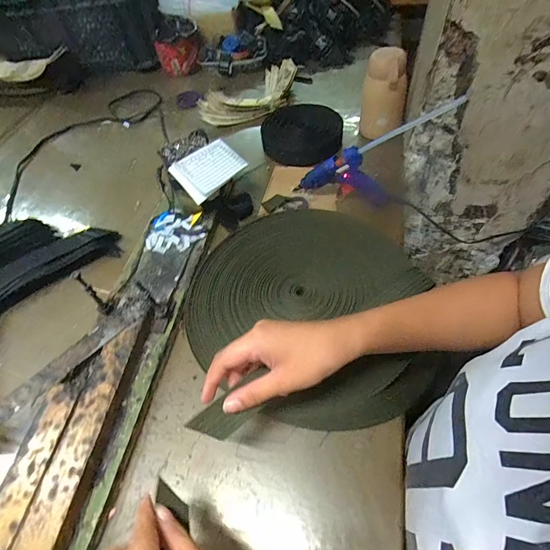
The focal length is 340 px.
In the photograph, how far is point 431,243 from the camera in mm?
643

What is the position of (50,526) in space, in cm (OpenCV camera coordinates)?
(-19.7, 22.1, 30.2)

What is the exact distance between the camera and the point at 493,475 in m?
0.214

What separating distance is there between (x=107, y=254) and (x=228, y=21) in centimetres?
74.6

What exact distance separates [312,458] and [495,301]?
236mm

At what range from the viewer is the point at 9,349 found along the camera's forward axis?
45.2 cm

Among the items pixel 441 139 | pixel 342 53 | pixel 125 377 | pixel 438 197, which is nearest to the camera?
pixel 125 377

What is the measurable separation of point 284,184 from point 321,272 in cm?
22.6

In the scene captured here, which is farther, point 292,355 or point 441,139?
point 441,139

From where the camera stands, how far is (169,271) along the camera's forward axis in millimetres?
490

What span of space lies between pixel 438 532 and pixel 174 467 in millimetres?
250

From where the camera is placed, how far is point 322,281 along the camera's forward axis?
1.405 feet

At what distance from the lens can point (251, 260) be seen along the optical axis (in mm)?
469

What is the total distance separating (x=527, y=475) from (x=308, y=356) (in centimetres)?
15.3

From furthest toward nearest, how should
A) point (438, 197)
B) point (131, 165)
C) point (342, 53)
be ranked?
1. point (342, 53)
2. point (131, 165)
3. point (438, 197)

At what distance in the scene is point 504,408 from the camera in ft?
0.728

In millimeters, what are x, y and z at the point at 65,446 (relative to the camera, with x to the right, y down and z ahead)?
(-208, 170, 340)

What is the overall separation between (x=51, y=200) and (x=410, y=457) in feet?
2.347

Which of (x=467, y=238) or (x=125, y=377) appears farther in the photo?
(x=467, y=238)

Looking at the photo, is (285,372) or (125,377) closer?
(285,372)

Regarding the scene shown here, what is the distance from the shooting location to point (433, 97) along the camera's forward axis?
0.443 metres

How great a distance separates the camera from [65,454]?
33.6cm

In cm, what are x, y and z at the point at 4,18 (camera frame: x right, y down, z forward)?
(-66.1, -62.7, 83.7)
